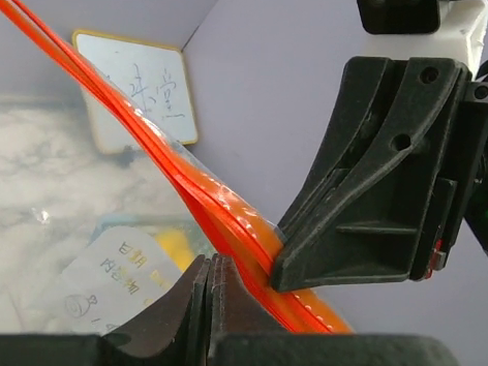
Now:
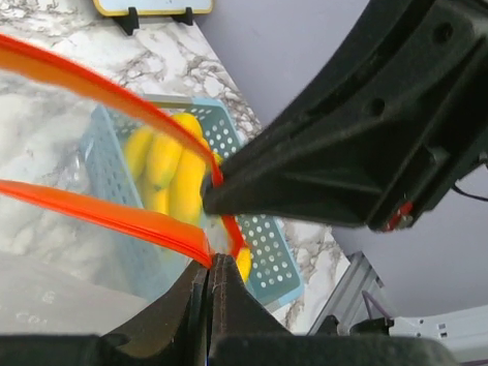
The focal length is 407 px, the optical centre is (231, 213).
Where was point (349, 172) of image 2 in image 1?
moved
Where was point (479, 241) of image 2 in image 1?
[467, 323]
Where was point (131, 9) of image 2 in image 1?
[127, 147]
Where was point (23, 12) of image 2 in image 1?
[37, 158]
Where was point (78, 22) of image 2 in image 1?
[82, 161]
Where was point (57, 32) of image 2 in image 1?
[64, 171]
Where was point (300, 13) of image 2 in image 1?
[271, 137]
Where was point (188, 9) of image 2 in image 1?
[176, 142]
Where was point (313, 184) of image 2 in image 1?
moved
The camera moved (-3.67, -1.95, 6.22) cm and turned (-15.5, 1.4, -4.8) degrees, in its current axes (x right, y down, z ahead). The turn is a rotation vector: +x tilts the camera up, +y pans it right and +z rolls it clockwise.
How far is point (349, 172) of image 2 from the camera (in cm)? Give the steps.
Same point in image 1: it moved, so can't triangulate
Estimated depth ~ 18.4 cm
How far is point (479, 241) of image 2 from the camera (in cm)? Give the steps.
Same point in image 1: (467, 323)
Lens distortion: small
Without the rotation = (467, 323) rotated by (15.5, -1.4, 4.8) degrees = (440, 228)
Disparity in x = 440 - 479 = -39 px
Pixels from centre = 440 - 231 = 209 px
Depth = (focal length * move right - pixels from centre * move ahead) / disparity = (407 * (-3.67) - 209 * 6.22) / (-39) = (-1493.69 - 1299.98) / (-39) = -2793.67 / (-39) = 71.6 cm
